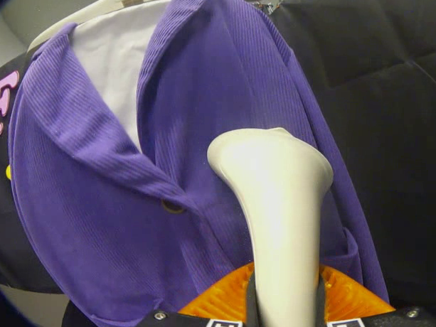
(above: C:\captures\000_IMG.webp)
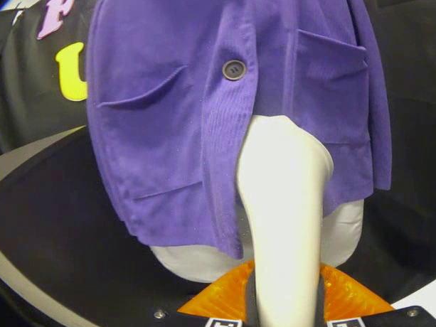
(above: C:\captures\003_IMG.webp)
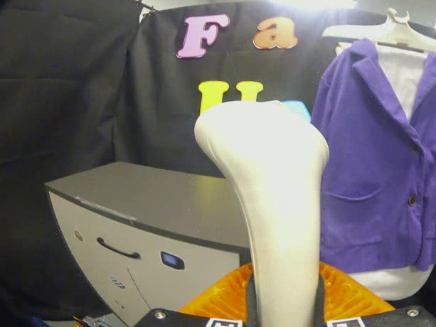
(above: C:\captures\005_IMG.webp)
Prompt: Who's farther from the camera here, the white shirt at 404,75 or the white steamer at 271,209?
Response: the white shirt

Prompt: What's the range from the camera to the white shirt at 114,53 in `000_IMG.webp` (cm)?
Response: roughly 20.1 cm

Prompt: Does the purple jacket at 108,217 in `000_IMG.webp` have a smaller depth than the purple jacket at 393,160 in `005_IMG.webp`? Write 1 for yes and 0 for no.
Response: 1

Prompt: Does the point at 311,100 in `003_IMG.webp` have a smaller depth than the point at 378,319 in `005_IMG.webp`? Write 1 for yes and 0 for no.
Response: 0

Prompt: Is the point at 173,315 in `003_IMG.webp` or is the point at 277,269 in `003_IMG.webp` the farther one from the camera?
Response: the point at 277,269 in `003_IMG.webp`

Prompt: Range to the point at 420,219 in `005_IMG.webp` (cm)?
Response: roughly 29.1 cm

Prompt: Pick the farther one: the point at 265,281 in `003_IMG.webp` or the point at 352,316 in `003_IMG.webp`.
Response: the point at 265,281 in `003_IMG.webp`

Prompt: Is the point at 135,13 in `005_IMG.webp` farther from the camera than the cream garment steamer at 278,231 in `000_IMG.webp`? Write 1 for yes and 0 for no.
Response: 1

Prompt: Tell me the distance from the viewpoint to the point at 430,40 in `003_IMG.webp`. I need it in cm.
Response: roughly 32.8 cm

